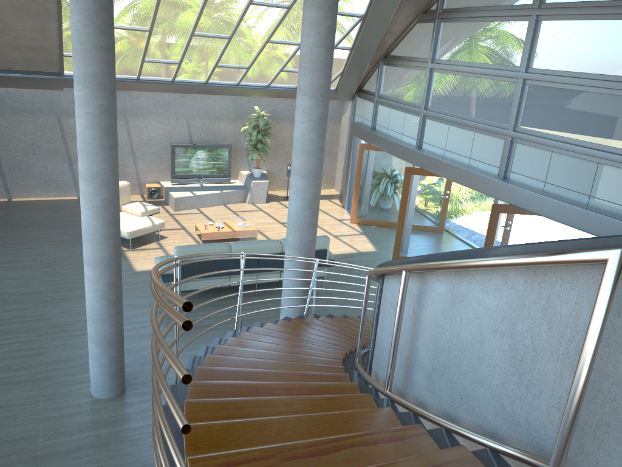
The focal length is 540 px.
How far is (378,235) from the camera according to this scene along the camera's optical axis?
1259 cm

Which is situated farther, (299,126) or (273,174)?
(273,174)

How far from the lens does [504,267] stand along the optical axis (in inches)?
75.1

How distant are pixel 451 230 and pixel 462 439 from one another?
877 centimetres

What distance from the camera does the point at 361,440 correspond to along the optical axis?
7.02 feet

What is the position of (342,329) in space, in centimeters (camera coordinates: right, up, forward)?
(37, -112, 632)

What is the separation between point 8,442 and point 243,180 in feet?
32.6

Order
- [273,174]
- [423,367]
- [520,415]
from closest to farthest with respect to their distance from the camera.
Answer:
[520,415] → [423,367] → [273,174]

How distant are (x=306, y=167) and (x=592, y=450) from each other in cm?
485

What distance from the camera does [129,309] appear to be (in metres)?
8.20

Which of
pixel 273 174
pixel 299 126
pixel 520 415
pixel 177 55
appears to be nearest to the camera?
pixel 520 415

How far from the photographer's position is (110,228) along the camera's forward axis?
5.55 metres

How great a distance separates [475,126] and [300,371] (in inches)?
274

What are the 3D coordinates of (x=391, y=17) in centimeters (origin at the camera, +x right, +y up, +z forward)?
(156, 419, 1045)

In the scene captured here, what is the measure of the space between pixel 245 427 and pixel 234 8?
882 cm

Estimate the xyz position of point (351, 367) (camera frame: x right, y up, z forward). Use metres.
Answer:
(0.30, -1.00, 4.02)

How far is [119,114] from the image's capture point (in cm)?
1318

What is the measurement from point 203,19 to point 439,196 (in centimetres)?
555

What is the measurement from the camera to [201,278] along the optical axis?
8523 mm

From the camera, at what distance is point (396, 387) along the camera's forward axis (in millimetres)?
3090

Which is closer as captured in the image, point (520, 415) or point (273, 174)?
point (520, 415)

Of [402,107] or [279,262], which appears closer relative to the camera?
[279,262]

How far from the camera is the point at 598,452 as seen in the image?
170 cm
